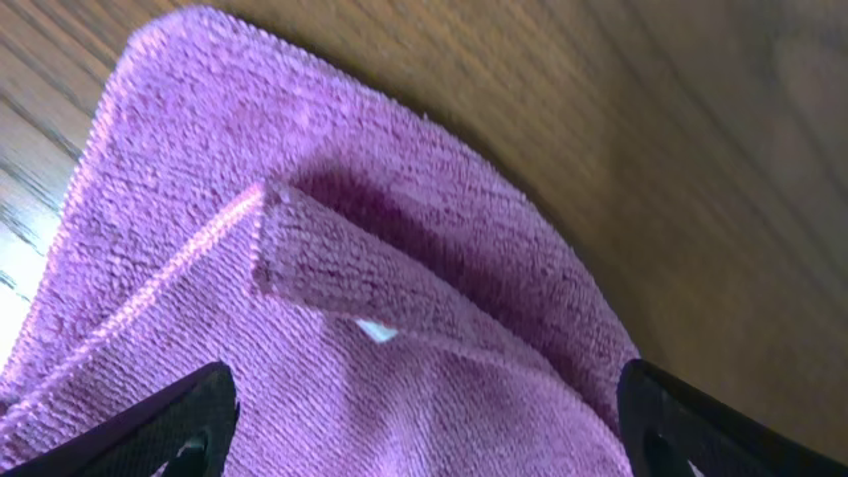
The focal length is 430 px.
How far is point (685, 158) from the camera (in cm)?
15.4
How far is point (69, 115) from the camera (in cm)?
12.3
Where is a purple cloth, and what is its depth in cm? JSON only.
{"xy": [284, 212], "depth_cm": 10.9}
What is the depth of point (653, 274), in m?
0.157
